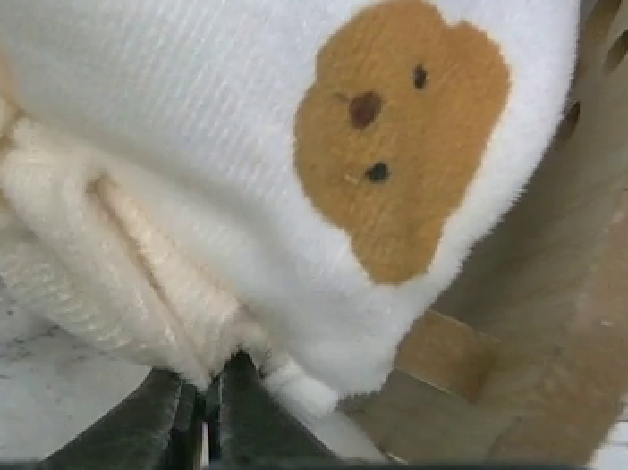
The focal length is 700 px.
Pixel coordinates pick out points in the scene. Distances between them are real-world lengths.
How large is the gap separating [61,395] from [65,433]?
1.3cm

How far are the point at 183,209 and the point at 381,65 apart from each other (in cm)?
3.6

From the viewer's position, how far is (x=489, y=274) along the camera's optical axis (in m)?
0.15

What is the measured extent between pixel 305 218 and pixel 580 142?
0.06m

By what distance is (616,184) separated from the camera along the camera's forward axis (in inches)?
4.32

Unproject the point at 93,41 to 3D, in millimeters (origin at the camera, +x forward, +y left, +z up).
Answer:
(91, 29, 25)

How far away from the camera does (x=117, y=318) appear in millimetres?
112

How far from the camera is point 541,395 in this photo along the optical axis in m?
0.10

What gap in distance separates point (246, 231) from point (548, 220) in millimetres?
57

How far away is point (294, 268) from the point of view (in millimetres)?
105

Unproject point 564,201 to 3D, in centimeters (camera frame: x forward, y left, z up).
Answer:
(12.6, -4.3, 0.6)

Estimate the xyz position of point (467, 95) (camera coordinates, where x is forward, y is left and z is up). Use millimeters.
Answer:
(107, -23, 21)

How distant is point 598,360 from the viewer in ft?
0.33

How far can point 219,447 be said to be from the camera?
0.08 meters

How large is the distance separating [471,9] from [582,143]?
0.130 ft

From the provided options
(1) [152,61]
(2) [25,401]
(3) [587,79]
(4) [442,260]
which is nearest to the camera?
(1) [152,61]

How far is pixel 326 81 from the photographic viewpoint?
0.10 metres

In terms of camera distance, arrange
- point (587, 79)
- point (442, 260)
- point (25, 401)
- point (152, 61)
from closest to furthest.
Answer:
point (152, 61) → point (442, 260) → point (587, 79) → point (25, 401)

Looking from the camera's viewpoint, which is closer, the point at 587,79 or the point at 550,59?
the point at 550,59

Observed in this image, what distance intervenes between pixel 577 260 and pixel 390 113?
0.118 ft

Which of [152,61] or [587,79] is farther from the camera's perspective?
[587,79]

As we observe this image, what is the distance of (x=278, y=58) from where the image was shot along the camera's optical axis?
0.313ft

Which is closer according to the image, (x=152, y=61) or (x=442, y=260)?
(x=152, y=61)
